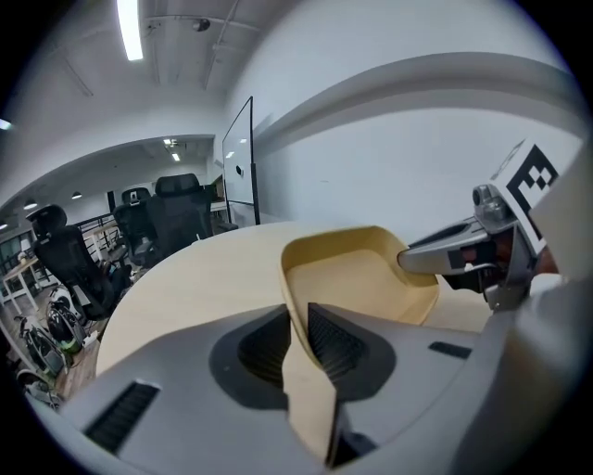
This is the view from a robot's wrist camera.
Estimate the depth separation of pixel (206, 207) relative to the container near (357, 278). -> 864 mm
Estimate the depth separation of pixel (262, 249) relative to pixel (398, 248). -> 331 mm
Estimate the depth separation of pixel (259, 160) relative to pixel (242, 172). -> 400 mm
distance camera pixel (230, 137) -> 1303 mm
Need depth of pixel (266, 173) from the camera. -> 1456 mm
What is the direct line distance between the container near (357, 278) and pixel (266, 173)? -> 1565 mm
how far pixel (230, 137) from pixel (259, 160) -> 443 mm
